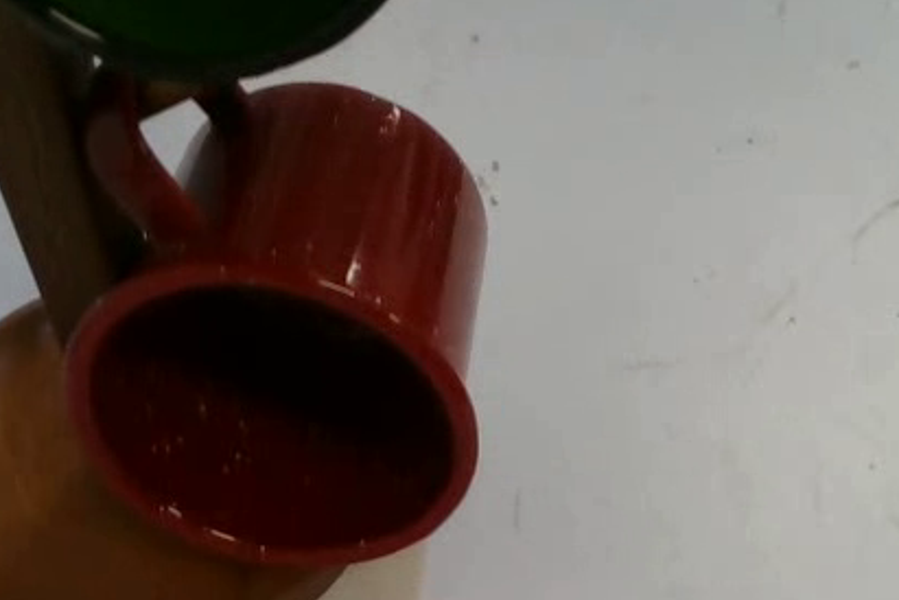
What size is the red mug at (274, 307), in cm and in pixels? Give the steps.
Physical size ~ 12.3 cm
Endpoints: (264, 562), (284, 87)
Size in the image = sqrt((284 - 264)**2 + (562 - 87)**2) = 475 px
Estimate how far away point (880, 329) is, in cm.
45.0
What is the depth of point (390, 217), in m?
0.314
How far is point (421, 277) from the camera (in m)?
0.309
